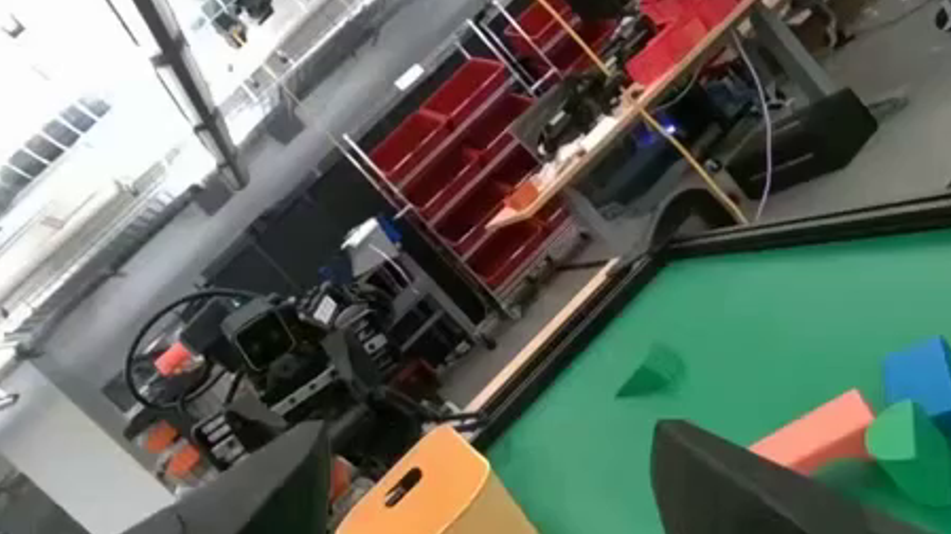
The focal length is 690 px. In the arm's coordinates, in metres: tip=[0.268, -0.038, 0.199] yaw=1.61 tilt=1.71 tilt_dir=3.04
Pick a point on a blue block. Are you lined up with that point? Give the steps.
Blue block: pixel (920, 369)
Where the gripper would land if lowered vertically: below the picture
Gap right in the picture ≈ 0.142 m
Gap up in the picture ≈ 0.223 m
Picture right, in the arm's axes = (cos(yaw), sin(yaw)) = (cos(1.61), sin(1.61)) = (-0.039, 0.999)
Picture up, in the arm's axes = (-sin(yaw), cos(yaw)) = (-0.999, -0.039)
Move = gap right × picture right + gap up × picture up = 0.142 × (-0.039, 0.999) + 0.223 × (-0.999, -0.039) = (-0.228, 0.133) m
Target = tip + move = (0.268, -0.038) + (-0.228, 0.133) = (0.040, 0.095) m
Length of the move = √((-0.228)² + 0.133²) = 0.264 m
Lined up (within 0.02 m)? 0.264 ≥ 0.02, so no
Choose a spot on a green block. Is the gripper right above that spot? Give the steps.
Green block: pixel (907, 443)
Where the gripper would land if lowered vertically: below the picture
Gap right in the picture ≈ 0.099 m
Gap up in the picture ≈ 0.169 m
Picture right, in the arm's axes = (cos(yaw), sin(yaw)) = (cos(1.61), sin(1.61)) = (-0.039, 0.999)
Picture up, in the arm's axes = (-sin(yaw), cos(yaw)) = (-0.999, -0.039)
Move = gap right × picture right + gap up × picture up = 0.099 × (-0.039, 0.999) + 0.169 × (-0.999, -0.039) = (-0.173, 0.092) m
Target = tip + move = (0.268, -0.038) + (-0.173, 0.092) = (0.095, 0.054) m
Length of the move = √((-0.173)² + 0.092²) = 0.196 m
Lined up (within 0.02 m)? 0.196 ≥ 0.02, so no
